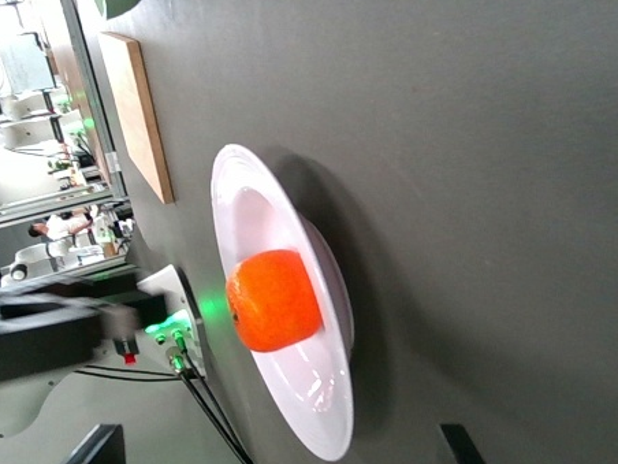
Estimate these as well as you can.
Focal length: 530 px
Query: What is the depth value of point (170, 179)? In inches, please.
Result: Looks like 31.3 in.
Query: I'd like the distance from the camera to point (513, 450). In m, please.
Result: Looks like 0.212 m.
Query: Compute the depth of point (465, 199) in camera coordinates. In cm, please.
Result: It's roughly 20.0 cm from the lens.
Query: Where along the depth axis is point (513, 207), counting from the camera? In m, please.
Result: Roughly 0.179 m.
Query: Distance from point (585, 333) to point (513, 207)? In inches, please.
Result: Around 1.8 in.
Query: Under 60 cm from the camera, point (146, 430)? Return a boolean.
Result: False
